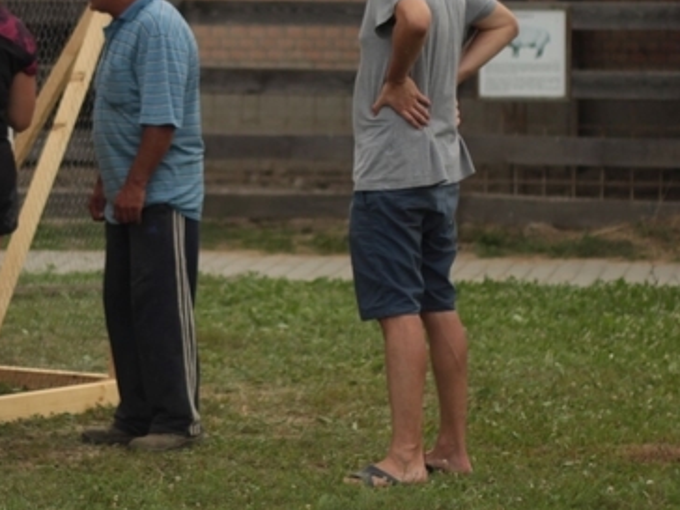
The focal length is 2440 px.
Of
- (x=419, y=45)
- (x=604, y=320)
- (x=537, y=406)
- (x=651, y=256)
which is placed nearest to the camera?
(x=419, y=45)

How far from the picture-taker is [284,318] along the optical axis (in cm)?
1186

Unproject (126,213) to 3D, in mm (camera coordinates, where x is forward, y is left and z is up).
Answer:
(8208, 719, 137)

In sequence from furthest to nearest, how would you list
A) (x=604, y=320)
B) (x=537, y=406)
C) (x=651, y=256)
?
(x=651, y=256) → (x=604, y=320) → (x=537, y=406)

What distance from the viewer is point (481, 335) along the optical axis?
1119 cm

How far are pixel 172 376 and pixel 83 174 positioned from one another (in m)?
2.85

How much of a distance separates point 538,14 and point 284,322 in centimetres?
442

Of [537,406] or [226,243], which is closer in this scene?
[537,406]

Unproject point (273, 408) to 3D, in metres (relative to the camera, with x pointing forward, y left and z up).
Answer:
(9.29, 0.25, -0.58)

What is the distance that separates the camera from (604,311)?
39.6 feet

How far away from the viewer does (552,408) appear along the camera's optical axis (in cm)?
910

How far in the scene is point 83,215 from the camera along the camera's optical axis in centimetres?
1167

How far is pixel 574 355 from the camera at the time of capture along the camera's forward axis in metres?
10.6

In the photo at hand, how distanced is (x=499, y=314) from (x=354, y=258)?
4313 mm

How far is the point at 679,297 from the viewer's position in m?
12.5

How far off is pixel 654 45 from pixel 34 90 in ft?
35.3

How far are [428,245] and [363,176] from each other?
0.31 metres

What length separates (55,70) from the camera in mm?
9442

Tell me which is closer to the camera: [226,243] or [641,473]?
[641,473]

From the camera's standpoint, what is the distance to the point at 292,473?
7.70m

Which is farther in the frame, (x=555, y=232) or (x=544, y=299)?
(x=555, y=232)

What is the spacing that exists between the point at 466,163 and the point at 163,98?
3.47 ft

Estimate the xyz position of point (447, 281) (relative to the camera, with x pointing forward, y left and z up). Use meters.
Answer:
(7.67, -0.33, -0.08)
